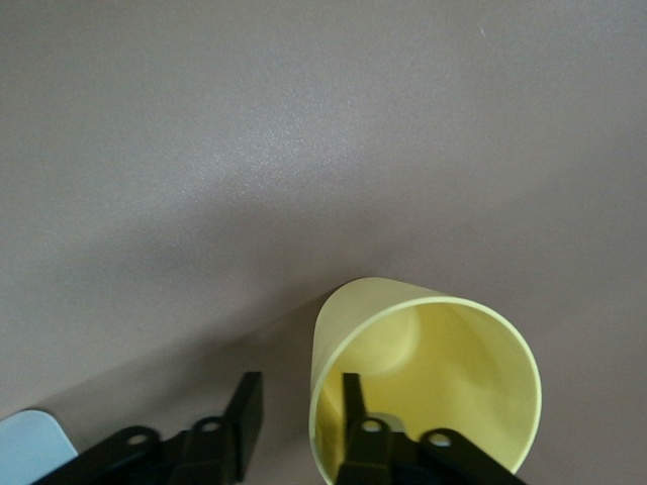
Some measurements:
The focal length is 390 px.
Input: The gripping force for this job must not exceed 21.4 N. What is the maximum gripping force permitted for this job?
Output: 21.4 N
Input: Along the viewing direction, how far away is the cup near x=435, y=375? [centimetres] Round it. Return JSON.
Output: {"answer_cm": 19}
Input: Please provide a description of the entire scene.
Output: A yellow cup lies on a plain greyish surface with its open end facing the camera. Two black gripper fingers extend in from the bottom edge, one of them in front of the cup's opening. Part of a light blue object with a rounded corner is visible at the lower left.
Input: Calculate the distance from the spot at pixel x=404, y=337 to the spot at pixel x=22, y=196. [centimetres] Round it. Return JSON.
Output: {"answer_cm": 19}
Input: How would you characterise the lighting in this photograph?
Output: Dim and uneven, with soft shadows
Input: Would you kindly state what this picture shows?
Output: The picture shows a yellow cup on a plain greyish surface, with black gripper fingers at the bottom edge and part of a light blue object at the lower left.
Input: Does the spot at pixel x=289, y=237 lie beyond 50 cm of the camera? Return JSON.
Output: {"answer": false}
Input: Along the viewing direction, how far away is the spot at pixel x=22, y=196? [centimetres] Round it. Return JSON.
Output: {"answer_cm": 17}
